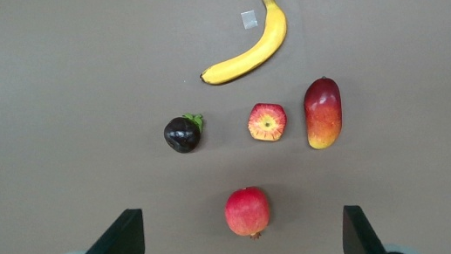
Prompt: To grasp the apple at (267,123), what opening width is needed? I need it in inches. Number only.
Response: 2.4

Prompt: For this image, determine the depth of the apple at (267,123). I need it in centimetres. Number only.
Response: 55.7

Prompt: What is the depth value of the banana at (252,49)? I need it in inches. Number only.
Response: 22.8

